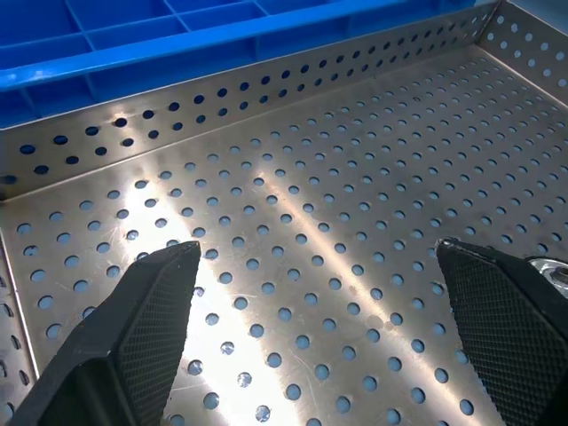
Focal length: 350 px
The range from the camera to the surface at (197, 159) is 0.223 meters.
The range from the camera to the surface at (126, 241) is 0.185 meters.
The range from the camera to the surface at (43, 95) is 0.169 meters.
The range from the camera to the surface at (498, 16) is 0.328 meters.
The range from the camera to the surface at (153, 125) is 0.208 meters.
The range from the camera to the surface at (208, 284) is 0.178 meters.
